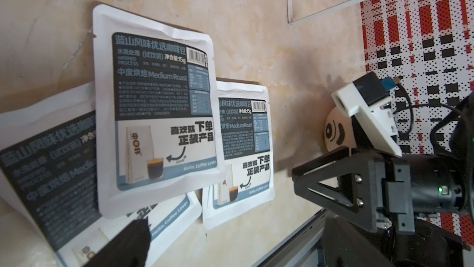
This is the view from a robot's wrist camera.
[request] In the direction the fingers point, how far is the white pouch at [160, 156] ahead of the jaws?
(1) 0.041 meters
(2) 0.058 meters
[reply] 2
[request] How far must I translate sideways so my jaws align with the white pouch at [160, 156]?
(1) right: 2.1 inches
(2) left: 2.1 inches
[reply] 2
